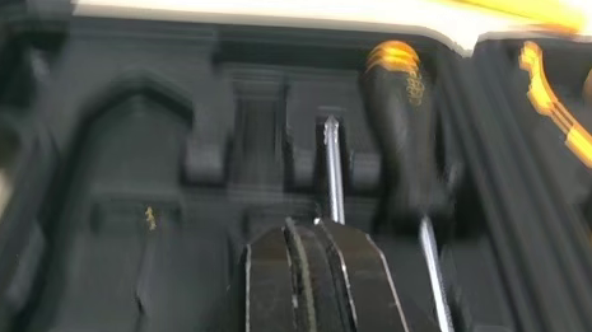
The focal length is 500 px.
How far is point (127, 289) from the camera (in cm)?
14.2
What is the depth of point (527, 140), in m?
0.166
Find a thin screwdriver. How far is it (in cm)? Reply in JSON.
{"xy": [399, 103], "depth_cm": 17.7}
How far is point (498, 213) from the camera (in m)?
0.149
